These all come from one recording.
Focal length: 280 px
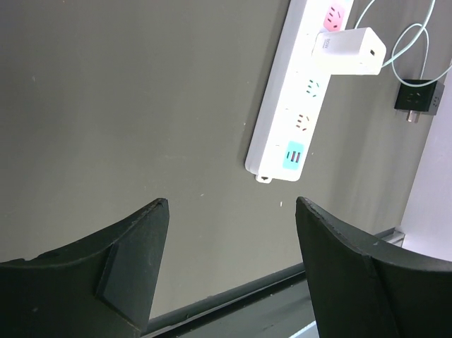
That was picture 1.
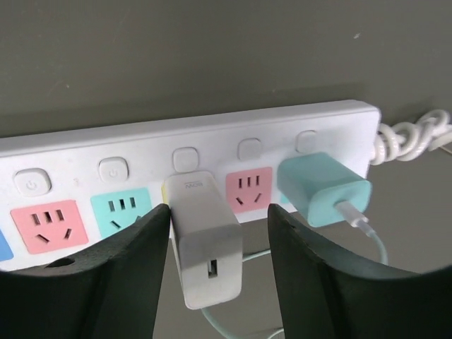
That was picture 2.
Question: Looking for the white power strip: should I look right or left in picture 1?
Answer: right

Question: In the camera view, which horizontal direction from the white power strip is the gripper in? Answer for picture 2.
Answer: right

